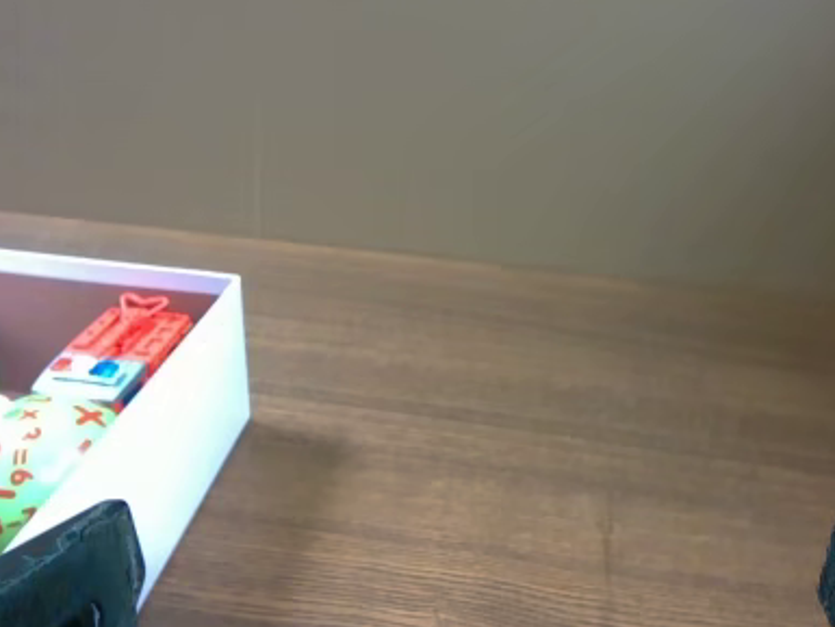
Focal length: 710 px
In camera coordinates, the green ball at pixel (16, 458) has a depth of 9.6 in.
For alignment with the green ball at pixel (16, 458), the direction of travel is left.
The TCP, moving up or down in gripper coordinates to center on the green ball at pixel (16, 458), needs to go 3.4 in down.
